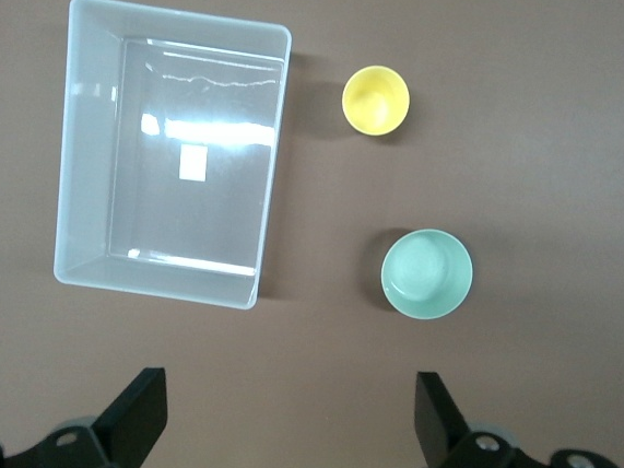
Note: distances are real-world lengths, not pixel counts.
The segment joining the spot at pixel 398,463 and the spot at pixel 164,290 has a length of 43 cm.
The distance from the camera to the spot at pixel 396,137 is 57 cm.
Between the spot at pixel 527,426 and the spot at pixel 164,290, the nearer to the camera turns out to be the spot at pixel 164,290.
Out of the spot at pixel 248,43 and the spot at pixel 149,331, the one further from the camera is the spot at pixel 149,331.
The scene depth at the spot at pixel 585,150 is 57 cm.
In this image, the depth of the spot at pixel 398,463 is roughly 64 cm.
